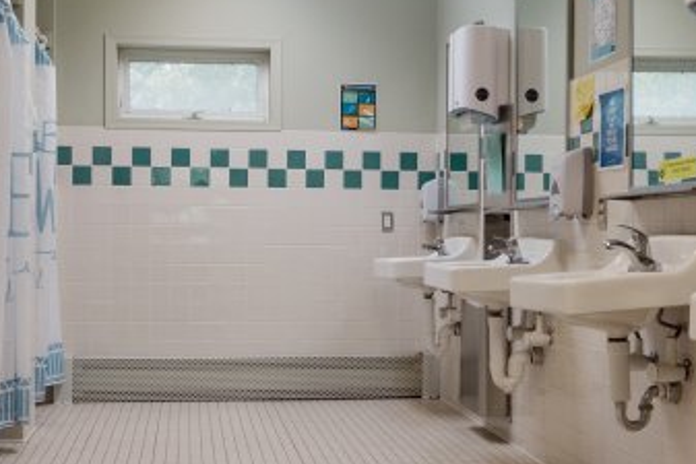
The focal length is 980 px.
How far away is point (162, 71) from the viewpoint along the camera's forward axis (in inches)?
211

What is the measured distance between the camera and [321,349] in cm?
530

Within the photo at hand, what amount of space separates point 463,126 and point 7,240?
2.33 meters

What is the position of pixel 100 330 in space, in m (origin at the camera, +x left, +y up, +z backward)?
(1.31, -0.53, -5.14)

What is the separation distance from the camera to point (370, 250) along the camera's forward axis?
537cm

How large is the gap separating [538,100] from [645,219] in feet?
3.25

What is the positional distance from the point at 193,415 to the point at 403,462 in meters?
1.36

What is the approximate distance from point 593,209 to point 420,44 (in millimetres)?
2412

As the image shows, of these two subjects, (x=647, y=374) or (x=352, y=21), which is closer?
(x=647, y=374)

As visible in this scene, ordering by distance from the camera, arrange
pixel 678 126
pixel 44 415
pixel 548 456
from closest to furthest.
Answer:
pixel 678 126 → pixel 548 456 → pixel 44 415

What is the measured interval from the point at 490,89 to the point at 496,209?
0.52 meters

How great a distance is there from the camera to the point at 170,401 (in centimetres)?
517

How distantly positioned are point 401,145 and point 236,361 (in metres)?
1.49

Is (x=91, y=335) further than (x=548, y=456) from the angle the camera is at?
Yes

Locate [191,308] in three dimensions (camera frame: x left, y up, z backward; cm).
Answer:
(84, -41, -521)

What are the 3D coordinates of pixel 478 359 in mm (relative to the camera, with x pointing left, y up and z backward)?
(-618, -611, -4694)

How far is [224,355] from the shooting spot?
5227 millimetres

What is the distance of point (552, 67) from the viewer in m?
3.73

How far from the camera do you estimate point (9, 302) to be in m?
3.77

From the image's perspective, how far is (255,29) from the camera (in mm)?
5300

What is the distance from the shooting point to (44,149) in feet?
14.3

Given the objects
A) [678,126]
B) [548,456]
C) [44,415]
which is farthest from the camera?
[44,415]

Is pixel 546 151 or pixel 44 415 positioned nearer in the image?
pixel 546 151
